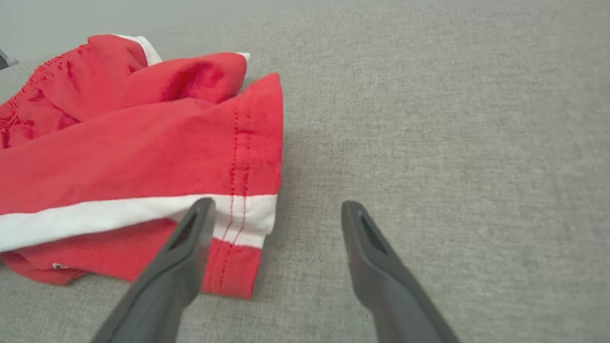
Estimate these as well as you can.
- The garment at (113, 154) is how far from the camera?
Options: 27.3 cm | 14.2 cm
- 14.2 cm
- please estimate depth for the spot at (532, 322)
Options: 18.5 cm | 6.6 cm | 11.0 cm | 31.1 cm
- 11.0 cm
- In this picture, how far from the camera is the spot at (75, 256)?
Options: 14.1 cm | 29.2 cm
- 14.1 cm
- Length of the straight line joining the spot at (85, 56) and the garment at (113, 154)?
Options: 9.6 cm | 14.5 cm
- 14.5 cm
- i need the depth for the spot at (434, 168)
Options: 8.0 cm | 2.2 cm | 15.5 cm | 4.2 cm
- 15.5 cm
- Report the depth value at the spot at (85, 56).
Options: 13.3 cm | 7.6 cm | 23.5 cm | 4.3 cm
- 23.5 cm
